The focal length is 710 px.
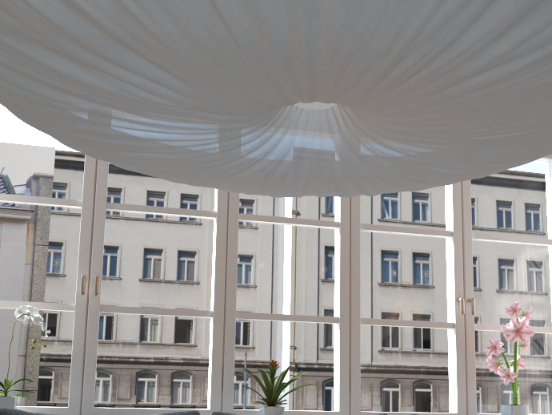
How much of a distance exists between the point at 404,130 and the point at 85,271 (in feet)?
8.19

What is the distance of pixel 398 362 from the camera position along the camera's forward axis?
51675 millimetres

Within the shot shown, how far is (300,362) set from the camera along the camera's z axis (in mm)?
53356

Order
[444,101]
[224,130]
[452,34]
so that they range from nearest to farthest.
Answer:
[452,34]
[444,101]
[224,130]

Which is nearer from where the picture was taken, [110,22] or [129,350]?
[110,22]

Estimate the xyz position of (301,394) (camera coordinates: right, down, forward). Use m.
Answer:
(1.91, 14.15, 52.60)

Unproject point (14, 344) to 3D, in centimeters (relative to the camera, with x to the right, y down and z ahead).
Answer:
(-2111, 1097, 5634)

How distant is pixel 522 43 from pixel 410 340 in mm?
52748

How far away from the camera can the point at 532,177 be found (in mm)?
52648

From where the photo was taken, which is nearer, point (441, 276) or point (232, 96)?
point (232, 96)

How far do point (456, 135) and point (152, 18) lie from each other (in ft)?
2.09

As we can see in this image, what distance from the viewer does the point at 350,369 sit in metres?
3.74

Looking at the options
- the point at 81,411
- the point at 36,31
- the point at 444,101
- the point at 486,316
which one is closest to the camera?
the point at 36,31

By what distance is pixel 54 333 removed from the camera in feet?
189

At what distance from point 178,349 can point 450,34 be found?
190 feet

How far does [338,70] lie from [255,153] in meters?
0.44

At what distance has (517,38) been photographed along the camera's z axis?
1.07 meters

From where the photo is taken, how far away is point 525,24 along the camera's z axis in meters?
1.05

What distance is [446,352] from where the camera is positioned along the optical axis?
167 feet

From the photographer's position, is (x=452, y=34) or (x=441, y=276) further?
(x=441, y=276)

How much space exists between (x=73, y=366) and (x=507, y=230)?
5204 cm

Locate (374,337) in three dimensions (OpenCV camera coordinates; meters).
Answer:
(7.46, 9.80, 52.67)

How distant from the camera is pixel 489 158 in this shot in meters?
1.54
